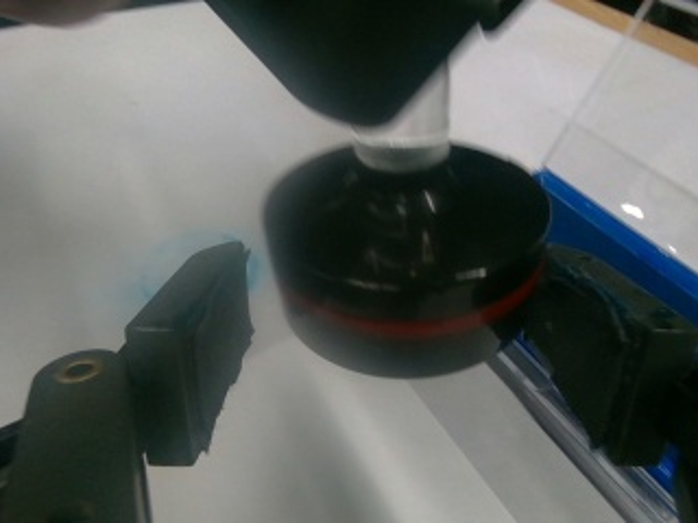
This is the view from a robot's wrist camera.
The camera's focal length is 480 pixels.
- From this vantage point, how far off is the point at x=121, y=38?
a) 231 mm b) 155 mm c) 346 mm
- c
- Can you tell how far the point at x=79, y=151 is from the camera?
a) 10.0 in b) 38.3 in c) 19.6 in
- a
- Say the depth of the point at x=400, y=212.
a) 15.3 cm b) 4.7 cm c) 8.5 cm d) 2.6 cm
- c
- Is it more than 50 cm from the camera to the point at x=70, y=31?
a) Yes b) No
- b
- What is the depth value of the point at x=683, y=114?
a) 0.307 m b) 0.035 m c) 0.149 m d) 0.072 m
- a
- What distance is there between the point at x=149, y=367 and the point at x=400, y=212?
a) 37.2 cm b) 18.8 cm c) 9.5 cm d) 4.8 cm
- d
